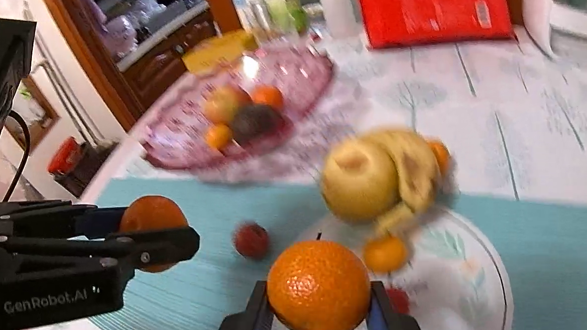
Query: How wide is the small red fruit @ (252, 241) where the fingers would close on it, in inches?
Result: 1.3 inches
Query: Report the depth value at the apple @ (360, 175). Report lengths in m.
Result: 0.243 meters
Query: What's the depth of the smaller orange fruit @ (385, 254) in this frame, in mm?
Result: 226 millimeters
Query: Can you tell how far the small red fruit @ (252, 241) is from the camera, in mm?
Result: 267 millimeters
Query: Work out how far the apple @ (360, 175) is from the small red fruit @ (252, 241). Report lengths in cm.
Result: 11.1 centimeters
